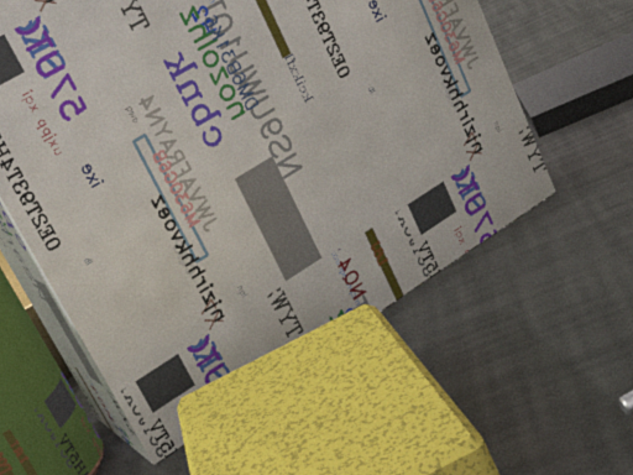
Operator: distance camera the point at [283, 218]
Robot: 36.6 cm.
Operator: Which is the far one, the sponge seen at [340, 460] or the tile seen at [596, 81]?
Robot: The tile.
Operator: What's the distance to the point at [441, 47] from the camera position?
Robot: 38.7 cm.
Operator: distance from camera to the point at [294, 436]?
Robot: 27.4 cm.
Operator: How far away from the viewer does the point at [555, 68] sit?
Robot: 52.3 cm.
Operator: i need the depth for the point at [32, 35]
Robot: 32.4 cm.
